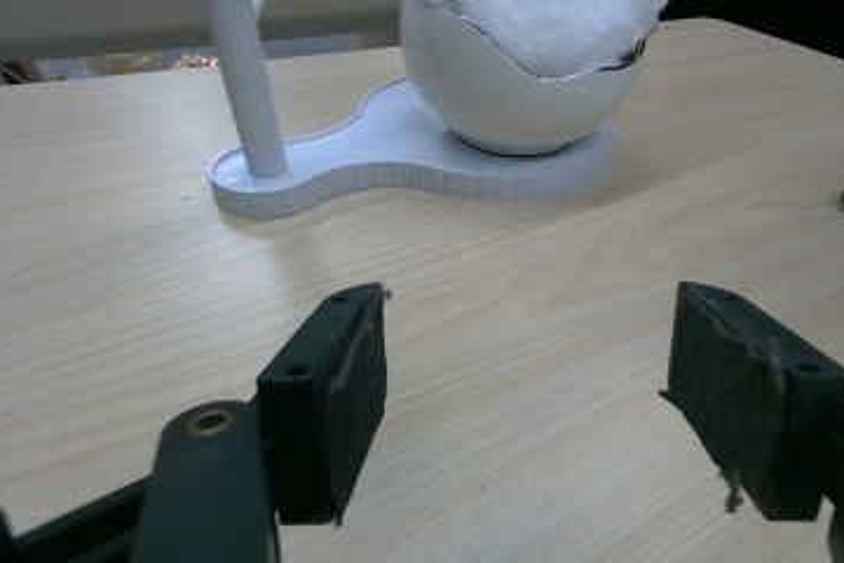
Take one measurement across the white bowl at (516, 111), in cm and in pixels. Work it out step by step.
True size ≈ 11.4 cm
Opposite edges: (407, 67), (619, 104)
Size in pixels = √((619 - 407)² + (104 - 67)²) = 215 px
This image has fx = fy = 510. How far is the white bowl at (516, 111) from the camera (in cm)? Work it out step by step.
Distance from the camera = focal length · true size / size in pixels = 510 · 11.4 / 215 = 27.0 cm
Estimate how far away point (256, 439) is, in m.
0.063
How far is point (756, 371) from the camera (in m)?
0.075
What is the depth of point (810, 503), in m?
0.073
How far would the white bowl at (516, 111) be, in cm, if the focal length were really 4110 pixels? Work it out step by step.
Distance from the camera = focal length · true size / size in pixels = 4110 · 11.4 / 215 = 217.9 cm
